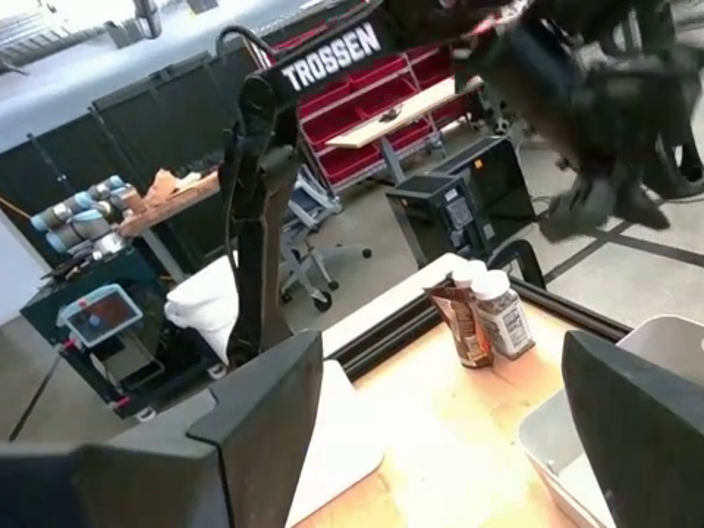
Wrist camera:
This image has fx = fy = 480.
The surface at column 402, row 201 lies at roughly 2.5 m from the camera.
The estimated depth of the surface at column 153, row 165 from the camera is 4.3 m.
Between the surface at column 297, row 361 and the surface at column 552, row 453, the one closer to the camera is the surface at column 297, row 361.
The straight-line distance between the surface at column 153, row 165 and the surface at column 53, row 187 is 0.8 m.
